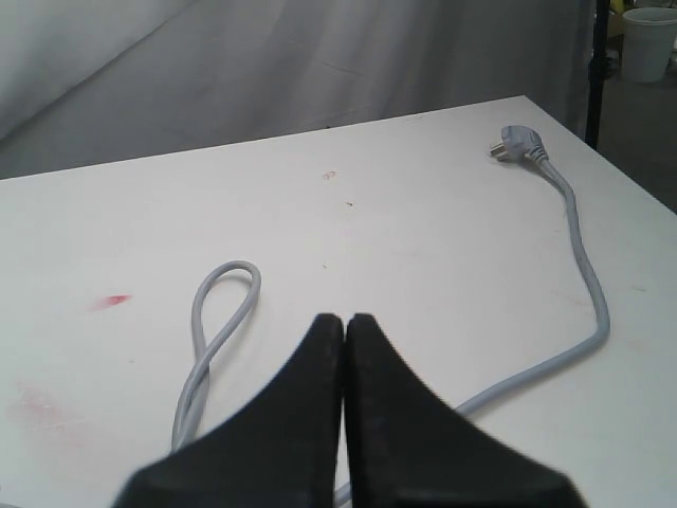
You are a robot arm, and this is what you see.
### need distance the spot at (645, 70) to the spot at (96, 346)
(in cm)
Roughly 288.1 cm.

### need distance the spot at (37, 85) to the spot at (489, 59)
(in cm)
Roughly 76.3 cm.

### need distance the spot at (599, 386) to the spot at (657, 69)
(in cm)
Roughly 278.0 cm.

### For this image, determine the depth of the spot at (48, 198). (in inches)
That's 23.4 in.

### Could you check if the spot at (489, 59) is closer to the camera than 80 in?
yes

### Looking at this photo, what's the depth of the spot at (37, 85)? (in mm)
850 mm, roughly.

